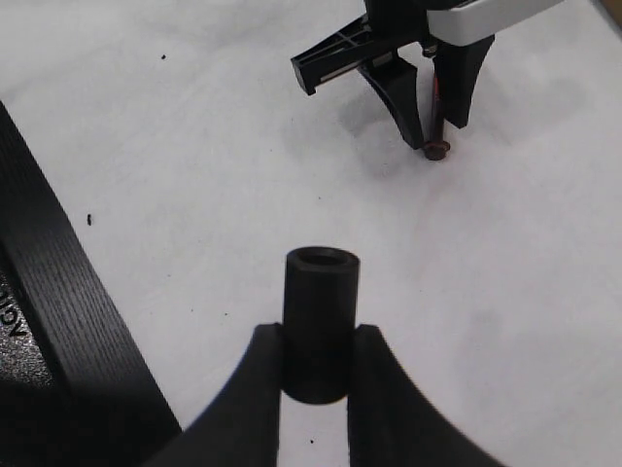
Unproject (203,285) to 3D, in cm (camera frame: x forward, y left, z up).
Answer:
(33.9, 8.0, -5.1)

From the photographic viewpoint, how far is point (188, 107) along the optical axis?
366 mm

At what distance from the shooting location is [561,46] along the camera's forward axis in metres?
0.380

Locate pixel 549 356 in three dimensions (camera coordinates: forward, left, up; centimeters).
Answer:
(33.3, -16.0, -9.8)

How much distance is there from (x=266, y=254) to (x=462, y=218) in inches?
5.69

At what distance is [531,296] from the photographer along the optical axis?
34.1cm

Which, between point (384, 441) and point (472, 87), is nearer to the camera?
point (384, 441)

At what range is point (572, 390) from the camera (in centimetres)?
32.9

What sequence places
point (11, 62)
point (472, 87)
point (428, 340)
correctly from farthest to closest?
point (11, 62), point (428, 340), point (472, 87)

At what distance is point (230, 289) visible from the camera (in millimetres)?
339

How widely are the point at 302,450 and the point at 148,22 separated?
0.335 m

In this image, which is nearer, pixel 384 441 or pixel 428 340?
pixel 384 441

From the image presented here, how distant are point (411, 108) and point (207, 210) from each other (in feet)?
0.526

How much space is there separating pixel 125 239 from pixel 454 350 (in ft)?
0.799

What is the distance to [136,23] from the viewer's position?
1.243 feet

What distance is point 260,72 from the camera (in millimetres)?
372

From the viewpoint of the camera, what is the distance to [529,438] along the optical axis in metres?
0.322

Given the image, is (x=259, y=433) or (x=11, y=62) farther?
(x=11, y=62)

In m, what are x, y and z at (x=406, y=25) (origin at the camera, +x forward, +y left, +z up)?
(0.262, -0.049, 0.102)

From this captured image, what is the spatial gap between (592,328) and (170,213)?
0.309m

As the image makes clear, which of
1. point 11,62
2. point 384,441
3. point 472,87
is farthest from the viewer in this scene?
point 11,62

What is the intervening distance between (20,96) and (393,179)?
0.287 meters

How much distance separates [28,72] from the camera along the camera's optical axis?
36.9 centimetres
